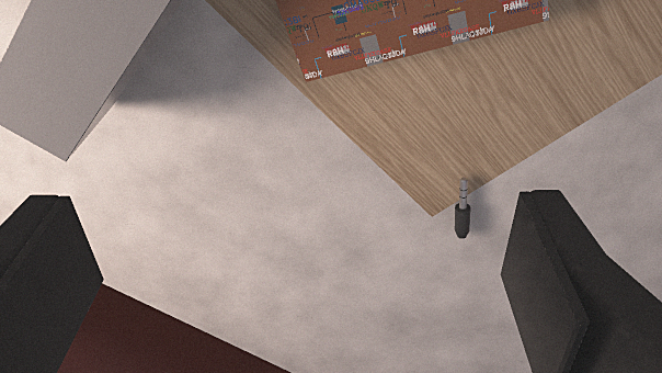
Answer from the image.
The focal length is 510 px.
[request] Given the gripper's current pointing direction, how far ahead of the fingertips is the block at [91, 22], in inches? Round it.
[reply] About 8 in along the axis.
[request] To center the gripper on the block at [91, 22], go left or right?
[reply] It's left for the block at [91, 22].
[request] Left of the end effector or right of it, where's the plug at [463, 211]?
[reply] Right, I think.
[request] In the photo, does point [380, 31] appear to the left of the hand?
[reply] no
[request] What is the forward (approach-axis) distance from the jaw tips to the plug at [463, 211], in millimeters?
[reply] Estimated 250 mm.
